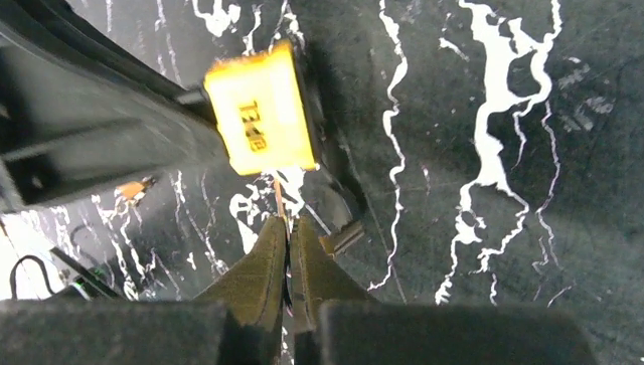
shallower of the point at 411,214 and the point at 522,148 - The point at 522,148.
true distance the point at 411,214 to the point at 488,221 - 3.2 centimeters.
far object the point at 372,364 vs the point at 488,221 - The point at 488,221.
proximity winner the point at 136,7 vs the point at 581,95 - The point at 581,95.
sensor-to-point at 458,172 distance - 16.6 centimeters.
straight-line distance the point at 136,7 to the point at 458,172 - 19.1 centimeters.
